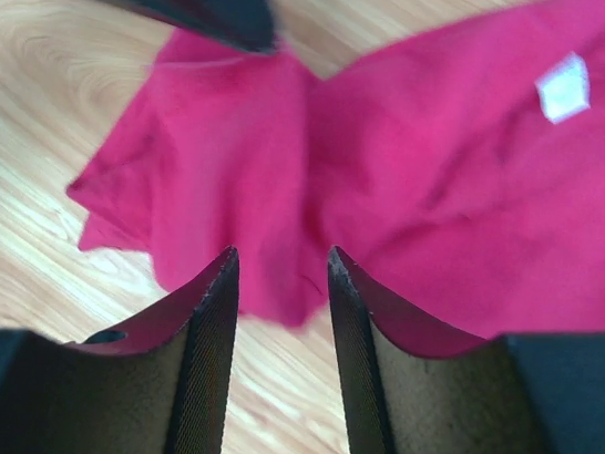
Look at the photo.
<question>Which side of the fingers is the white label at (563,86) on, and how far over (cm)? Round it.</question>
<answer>Right: 15 cm.</answer>
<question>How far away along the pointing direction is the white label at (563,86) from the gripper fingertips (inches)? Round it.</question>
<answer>4 in.</answer>
